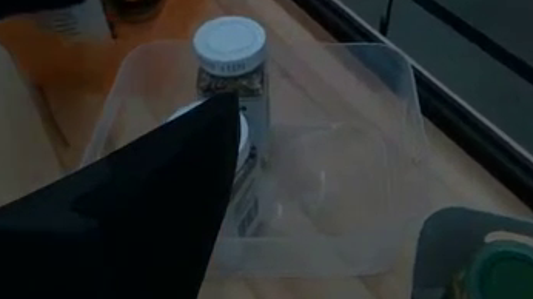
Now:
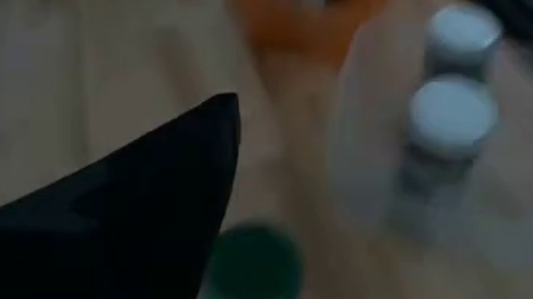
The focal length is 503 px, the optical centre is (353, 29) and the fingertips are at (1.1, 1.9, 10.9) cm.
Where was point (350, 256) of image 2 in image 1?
out of view
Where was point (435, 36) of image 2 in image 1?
[197, 51]
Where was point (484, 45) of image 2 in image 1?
[250, 52]
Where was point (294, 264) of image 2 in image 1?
out of view
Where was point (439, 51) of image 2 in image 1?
[204, 65]
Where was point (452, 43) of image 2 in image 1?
[213, 56]
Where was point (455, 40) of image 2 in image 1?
[216, 53]
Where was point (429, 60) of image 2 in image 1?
[201, 75]
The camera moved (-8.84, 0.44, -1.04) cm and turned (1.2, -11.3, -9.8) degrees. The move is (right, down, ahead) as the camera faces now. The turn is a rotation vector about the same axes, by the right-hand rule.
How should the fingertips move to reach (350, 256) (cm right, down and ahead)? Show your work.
Match in image 1: out of view, so can't triangulate
Estimated depth: about 32.1 cm
Right of the camera = (x - centre x) * depth / focal length = (350 - 353) * 32.1 / 503 = -0.2 cm
Down from the camera = (y - centre y) * depth / focal length = (256 - 29) * 32.1 / 503 = 14.5 cm
Offset = (right, down, depth) - fingertips = (-0.2, 14.5, 32.1) - (1.1, 1.9, 10.9) = (-1.3, 12.6, 21.2) cm
Would the fingertips close on that exact spot? no
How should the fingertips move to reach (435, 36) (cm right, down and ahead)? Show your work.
Match in image 1: (197, 51)
Lens distortion: small
Without the rotation = (197, 51) rotated by (-1.2, 11.3, 9.8) degrees = (298, 43)
Disparity in x = 298 - 435 = -137 px
Pixels from centre = 298 - 353 = -55 px
Depth = (focal length * move right - pixels from centre * move ahead) / disparity = (503 * (-8.84) - (-55) * (-1.04)) / (-137) = (-4446.52 - 57.2) / (-137) = -4503.72 / (-137) = 32.9 cm
Right of the camera = (x - centre x) * depth / focal length = (435 - 353) * 32.9 / 503 = 5.4 cm
Down from the camera = (y - centre y) * depth / focal length = (36 - 29) * 32.9 / 503 = 0.5 cm
Offset = (right, down, depth) - fingertips = (5.4, 0.5, 32.9) - (1.1, 1.9, 10.9) = (4.3, -1.4, 22.0) cm
Would the fingertips close on that exact spot? no
